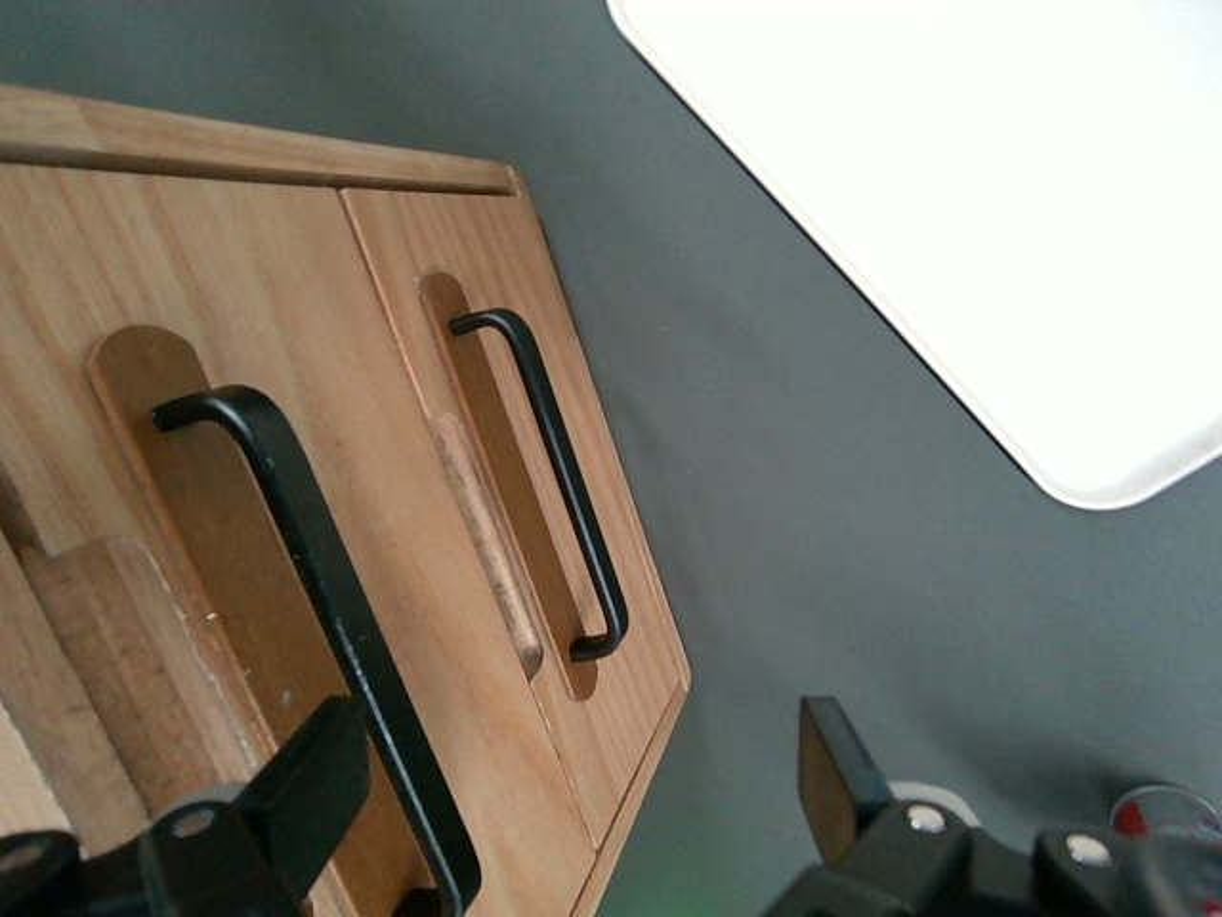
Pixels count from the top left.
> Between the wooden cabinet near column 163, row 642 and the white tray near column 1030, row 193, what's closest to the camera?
The wooden cabinet
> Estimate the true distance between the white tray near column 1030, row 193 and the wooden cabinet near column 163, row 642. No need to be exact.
392mm
